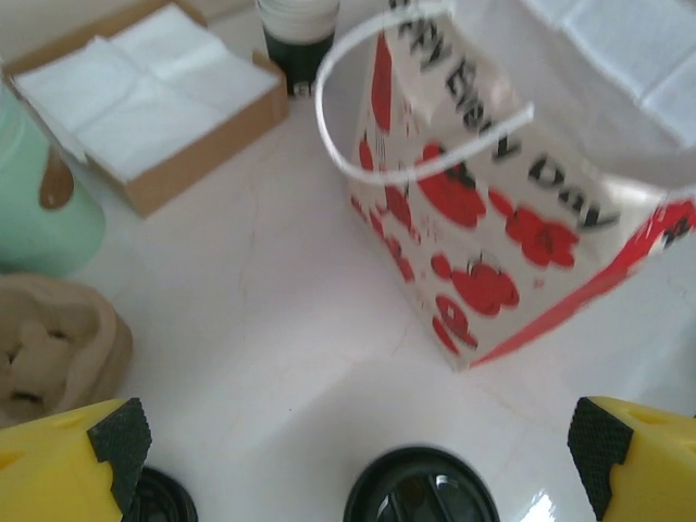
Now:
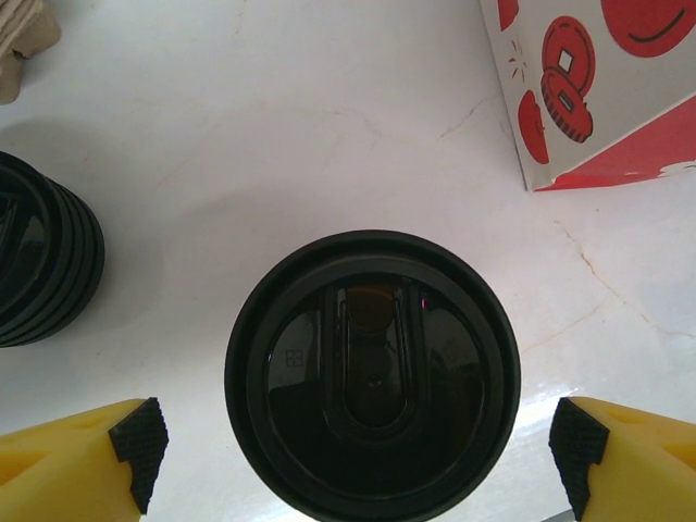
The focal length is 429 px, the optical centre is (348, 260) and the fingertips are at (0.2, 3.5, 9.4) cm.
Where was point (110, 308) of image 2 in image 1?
out of view
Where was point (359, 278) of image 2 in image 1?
[401, 482]
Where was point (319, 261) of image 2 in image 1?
[376, 481]
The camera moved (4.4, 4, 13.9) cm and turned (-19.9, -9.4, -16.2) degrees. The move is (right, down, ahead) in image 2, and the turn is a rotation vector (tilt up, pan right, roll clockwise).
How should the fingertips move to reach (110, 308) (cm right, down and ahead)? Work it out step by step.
Same point in image 1: out of view, so can't triangulate
Depth ≈ 23.7 cm
Right of the camera ≈ -13.3 cm
Down from the camera ≈ 2.7 cm
From the fingertips = (right, down, depth) - fingertips = (-13.3, 2.7, 23.7) - (0.2, 3.5, 9.4) = (-13.5, -0.8, 14.3) cm
Would the fingertips close on that exact spot? no
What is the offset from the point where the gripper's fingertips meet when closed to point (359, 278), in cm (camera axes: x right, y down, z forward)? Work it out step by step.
Same point in image 1: (401, 482)
Lens distortion: small
Corrected for the turn = (401, 482) rotated by (19.9, 9.4, 16.2) degrees = (425, 335)
Disparity in x = 425 - 359 = 66 px
Pixels from centre = 425 - 348 = 77 px
Depth = (focal length · move right - pixels from centre · move ahead) / disparity = (429 · 4.4 - 77 · 13.9) / 66 = (1887.6 - 1070.3) / 66 = 817.3 / 66 = 12.4 cm
Right of the camera = (x - centre x) · depth / focal length = (359 - 348) · 12.4 / 429 = 0.3 cm
Down from the camera = (y - centre y) · depth / focal length = (278 - 260) · 12.4 / 429 = 0.5 cm
From the fingertips = (right, down, depth) - fingertips = (0.3, 0.5, 12.4) - (0.2, 3.5, 9.4) = (0.1, -3.0, 3.0) cm
Would the fingertips close on that exact spot? no
